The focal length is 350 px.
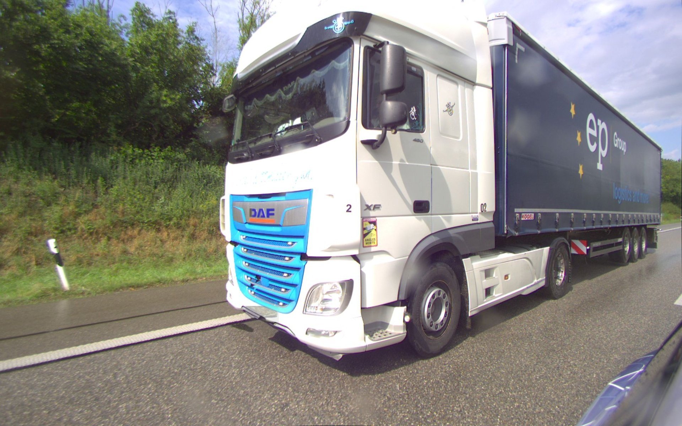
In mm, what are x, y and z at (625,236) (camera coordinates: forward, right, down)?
(9645, 7914, 727)

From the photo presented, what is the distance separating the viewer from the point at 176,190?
39.7ft

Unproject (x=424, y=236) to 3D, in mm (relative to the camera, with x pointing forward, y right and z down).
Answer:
(3496, 874, 263)

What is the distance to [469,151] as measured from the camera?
409 centimetres

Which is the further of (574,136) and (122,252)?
(122,252)

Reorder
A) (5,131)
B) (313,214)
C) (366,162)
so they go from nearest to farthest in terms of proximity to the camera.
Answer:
1. (366,162)
2. (313,214)
3. (5,131)

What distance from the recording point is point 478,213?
4.18m

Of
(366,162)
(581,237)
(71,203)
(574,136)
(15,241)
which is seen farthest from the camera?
(71,203)

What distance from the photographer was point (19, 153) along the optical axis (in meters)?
10.9

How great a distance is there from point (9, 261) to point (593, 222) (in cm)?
1277

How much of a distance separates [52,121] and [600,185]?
16.8 meters

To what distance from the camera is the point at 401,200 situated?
3.33m

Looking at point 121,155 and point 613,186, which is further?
point 121,155

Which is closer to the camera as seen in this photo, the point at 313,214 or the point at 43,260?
the point at 313,214

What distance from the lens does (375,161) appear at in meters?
3.13

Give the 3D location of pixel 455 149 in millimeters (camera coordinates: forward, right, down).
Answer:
(3894, 1317, -632)

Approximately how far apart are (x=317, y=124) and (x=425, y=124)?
3.59ft

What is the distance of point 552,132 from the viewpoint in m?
5.67

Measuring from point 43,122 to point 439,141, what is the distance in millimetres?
13946

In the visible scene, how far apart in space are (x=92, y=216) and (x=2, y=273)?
2.55m

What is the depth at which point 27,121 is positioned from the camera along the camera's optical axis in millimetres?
11781

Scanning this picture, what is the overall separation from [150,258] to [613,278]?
1126cm

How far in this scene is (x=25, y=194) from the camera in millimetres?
9733
